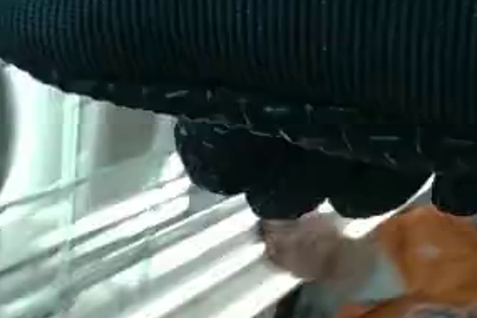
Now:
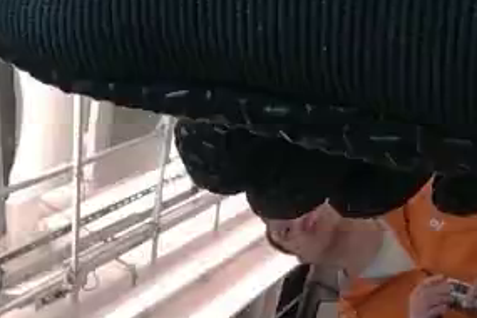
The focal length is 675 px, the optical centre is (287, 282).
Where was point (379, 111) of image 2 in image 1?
on the gripper
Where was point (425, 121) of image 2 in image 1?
on the gripper
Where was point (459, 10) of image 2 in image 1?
on the gripper
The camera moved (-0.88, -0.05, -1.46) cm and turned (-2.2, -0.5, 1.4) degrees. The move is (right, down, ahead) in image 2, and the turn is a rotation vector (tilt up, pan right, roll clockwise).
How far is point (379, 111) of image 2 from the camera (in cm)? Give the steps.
Match in image 1: it moves with the camera, so can't triangulate
Depth ≈ 6.9 cm
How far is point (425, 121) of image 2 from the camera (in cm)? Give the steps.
Match in image 1: it moves with the camera, so can't triangulate
Depth ≈ 6.7 cm
